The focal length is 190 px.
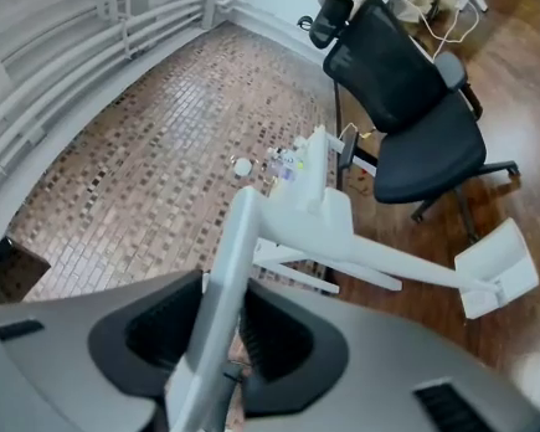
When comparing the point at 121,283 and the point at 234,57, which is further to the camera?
the point at 234,57

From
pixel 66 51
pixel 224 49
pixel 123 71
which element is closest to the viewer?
pixel 66 51

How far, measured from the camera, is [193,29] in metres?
1.72

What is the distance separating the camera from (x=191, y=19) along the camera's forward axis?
4.910 ft

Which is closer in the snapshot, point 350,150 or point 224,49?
point 350,150

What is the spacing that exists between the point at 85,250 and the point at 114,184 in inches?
19.16

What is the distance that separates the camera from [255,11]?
6.123ft

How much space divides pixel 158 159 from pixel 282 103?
5.089ft

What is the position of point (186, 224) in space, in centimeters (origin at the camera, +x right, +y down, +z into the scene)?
(-54.6, 6.9, 117.1)

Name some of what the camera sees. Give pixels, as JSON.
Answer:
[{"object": "pan", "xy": [497, 267]}, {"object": "handle", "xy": [235, 246]}]

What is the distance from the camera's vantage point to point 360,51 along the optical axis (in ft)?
2.36

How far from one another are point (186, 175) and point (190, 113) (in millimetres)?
634

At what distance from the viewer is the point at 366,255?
5.02 inches

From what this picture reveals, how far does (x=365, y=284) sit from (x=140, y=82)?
2.56 metres

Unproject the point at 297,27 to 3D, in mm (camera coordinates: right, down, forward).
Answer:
(619, -2838, 2065)

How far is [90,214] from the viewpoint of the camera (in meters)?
0.87

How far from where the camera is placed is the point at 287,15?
6.373 ft

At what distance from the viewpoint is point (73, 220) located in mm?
804
